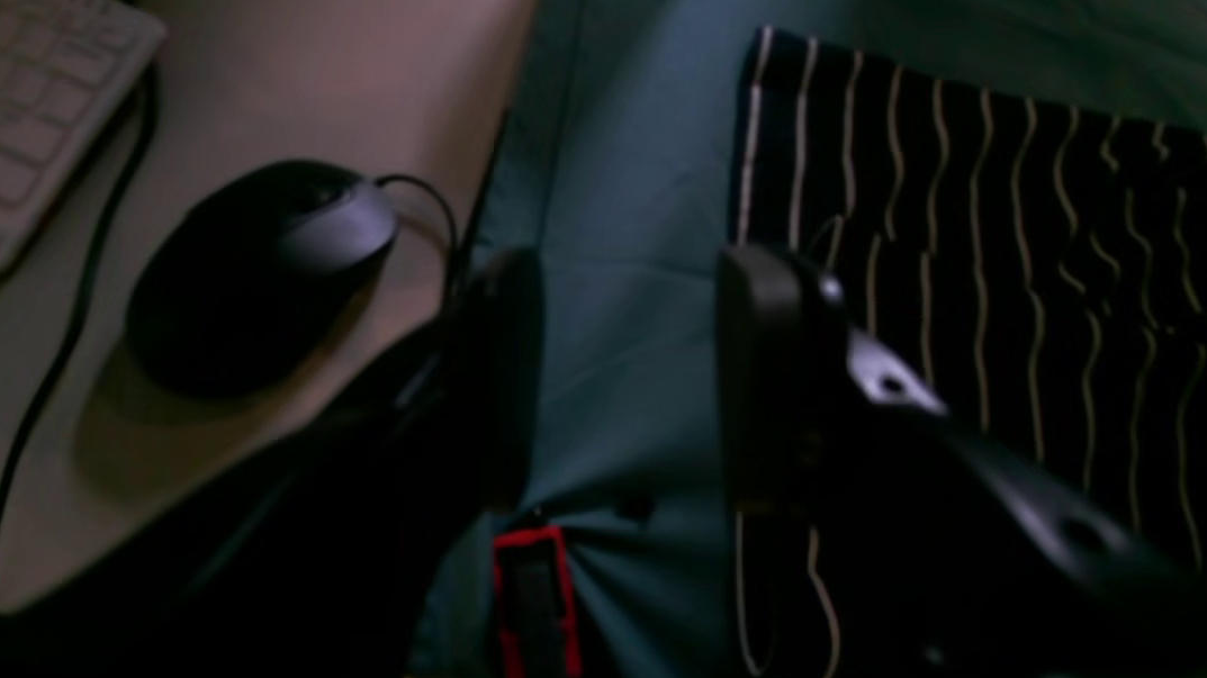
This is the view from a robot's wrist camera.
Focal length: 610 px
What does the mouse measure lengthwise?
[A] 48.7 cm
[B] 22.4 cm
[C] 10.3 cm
[C]

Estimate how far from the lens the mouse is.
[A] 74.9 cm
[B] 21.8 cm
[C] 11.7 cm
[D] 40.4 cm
[B]

